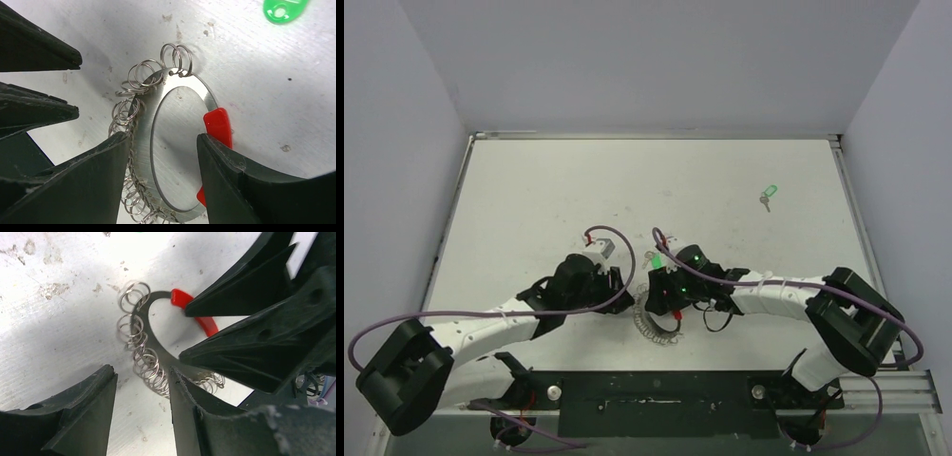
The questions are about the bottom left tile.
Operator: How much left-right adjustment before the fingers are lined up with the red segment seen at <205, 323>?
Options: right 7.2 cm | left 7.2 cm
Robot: right 7.2 cm
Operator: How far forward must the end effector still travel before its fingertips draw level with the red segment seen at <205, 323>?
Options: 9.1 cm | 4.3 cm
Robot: 9.1 cm
